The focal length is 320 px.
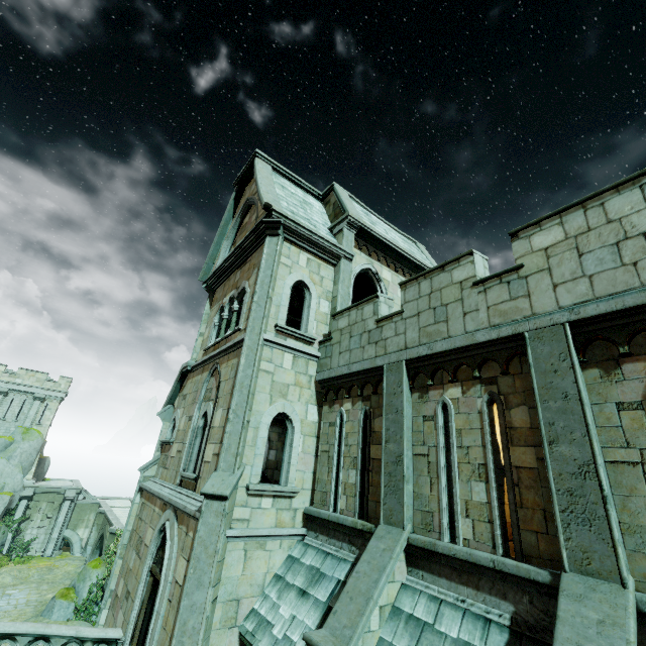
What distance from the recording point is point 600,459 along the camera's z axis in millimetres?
4332

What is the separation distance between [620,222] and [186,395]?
13.6 m

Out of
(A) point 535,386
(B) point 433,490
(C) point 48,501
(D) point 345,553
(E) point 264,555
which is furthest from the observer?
(C) point 48,501

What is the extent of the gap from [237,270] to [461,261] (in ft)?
28.7

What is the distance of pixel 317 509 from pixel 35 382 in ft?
134

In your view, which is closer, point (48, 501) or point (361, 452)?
point (361, 452)

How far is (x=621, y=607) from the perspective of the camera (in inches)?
141

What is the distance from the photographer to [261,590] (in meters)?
7.56

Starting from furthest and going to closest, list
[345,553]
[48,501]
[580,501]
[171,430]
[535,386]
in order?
[48,501] > [171,430] > [345,553] > [535,386] > [580,501]

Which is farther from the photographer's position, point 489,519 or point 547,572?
point 489,519

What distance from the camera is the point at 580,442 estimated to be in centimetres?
446

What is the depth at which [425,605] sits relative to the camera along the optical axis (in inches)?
209

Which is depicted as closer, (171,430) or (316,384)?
(316,384)

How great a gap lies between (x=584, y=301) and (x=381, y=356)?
4.29 m

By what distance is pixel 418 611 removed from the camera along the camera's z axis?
5.30 metres

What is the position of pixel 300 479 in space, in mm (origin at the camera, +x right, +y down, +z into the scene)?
(-627, 4335, 8922)

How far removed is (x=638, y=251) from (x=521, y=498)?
4.04 metres

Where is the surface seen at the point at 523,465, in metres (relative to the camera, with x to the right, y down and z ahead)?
(3.18, 2.27, 5.13)

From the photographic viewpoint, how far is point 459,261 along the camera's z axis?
23.5ft

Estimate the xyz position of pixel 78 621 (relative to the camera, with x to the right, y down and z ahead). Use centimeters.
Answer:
(-1562, 1903, 2061)

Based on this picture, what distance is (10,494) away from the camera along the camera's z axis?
30250 mm

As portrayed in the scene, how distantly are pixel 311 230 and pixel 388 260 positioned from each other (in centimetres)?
457

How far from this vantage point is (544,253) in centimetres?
574
